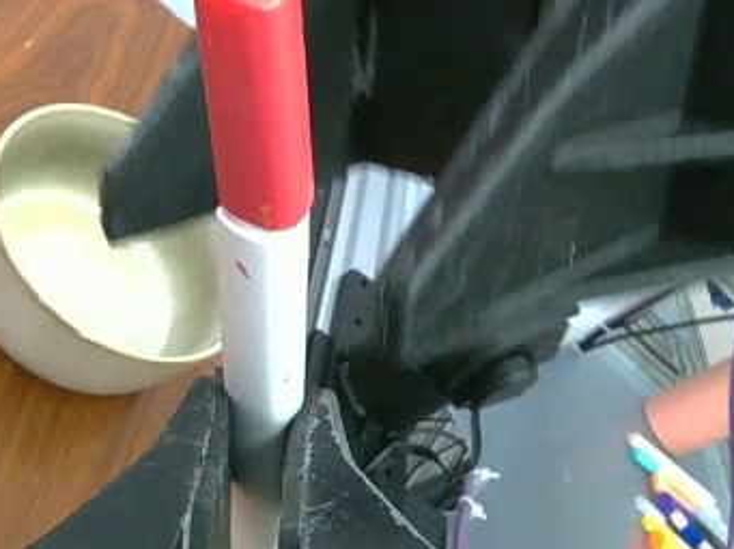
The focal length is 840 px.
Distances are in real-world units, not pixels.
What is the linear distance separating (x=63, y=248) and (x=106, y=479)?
0.122 metres

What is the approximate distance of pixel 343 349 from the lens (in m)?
0.542

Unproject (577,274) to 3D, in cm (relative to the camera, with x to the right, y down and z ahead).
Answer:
(3.5, 0.0, 14.1)

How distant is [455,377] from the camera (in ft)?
1.531

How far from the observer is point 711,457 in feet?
2.959

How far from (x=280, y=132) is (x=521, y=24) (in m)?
0.096

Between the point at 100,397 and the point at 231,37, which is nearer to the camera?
the point at 231,37

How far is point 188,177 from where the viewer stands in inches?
6.28

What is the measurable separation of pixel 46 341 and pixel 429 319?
0.274 meters

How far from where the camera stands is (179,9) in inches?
27.43

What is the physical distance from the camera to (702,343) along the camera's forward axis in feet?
3.691

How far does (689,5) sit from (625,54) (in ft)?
0.069

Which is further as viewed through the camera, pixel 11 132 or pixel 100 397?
pixel 100 397

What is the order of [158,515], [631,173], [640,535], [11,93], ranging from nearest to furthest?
[158,515] → [631,173] → [11,93] → [640,535]

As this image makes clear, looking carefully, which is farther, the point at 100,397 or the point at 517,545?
the point at 517,545

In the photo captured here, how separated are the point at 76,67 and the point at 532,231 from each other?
1.518 ft

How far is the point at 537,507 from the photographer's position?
0.622 meters

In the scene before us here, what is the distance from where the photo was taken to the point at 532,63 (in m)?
0.125

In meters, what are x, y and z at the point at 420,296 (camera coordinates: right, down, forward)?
(0.007, 0.003, 0.111)

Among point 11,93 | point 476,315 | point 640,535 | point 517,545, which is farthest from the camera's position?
point 640,535

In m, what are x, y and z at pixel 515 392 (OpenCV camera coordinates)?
(0.081, 0.065, 0.470)

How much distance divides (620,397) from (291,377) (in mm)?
760

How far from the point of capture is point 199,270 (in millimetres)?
450
